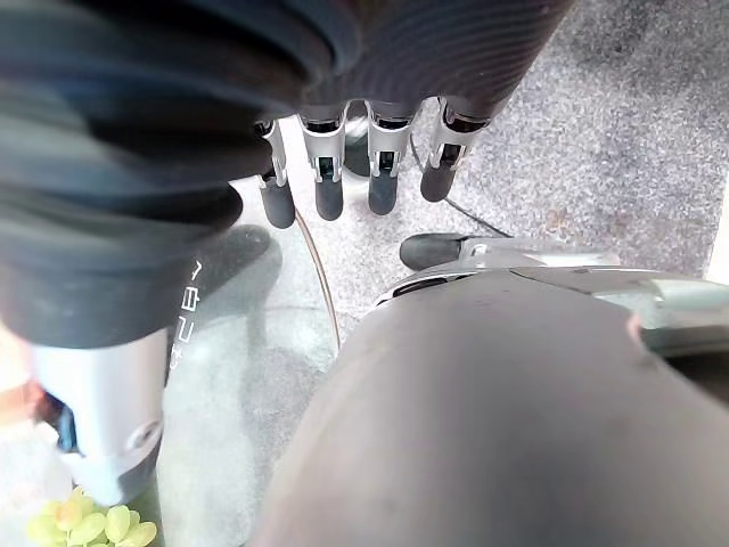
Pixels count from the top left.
Find the distance between pixel x=368, y=403 and the camera. Tell me briefly.
Answer:
Around 10.5 centimeters.
How far is pixel x=326, y=509 from me, looking through this camera? Tell me briefly.
Answer:
Roughly 8.4 centimeters.
how far past pixel x=695, y=334 is pixel x=288, y=288, depth-wise
Tell me briefly.
Answer:
63.3 centimeters farther.
For the log: distance between pixel x=326, y=509 and pixel x=695, y=334? Tell me briefly.
Answer:
Close to 11.0 centimeters.
